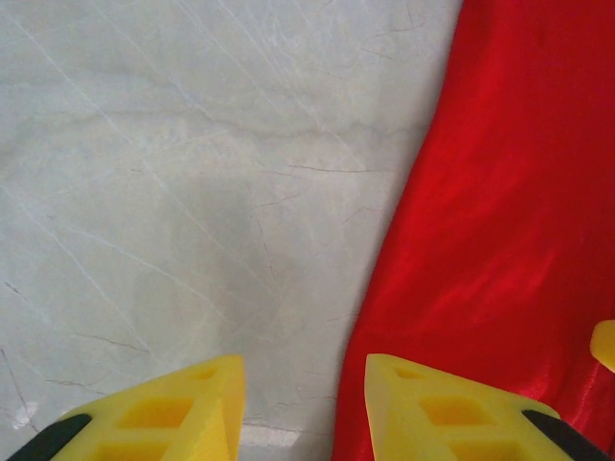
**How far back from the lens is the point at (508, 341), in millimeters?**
approximately 157 millimeters

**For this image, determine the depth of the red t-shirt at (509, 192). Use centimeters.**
approximately 15.5 centimeters

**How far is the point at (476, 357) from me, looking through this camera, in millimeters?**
approximately 154 millimeters

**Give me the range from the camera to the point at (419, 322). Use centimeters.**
approximately 14.8 centimeters

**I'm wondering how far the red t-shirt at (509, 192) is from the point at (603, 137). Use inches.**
approximately 2.1 inches

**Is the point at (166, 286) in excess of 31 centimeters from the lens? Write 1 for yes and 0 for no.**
0

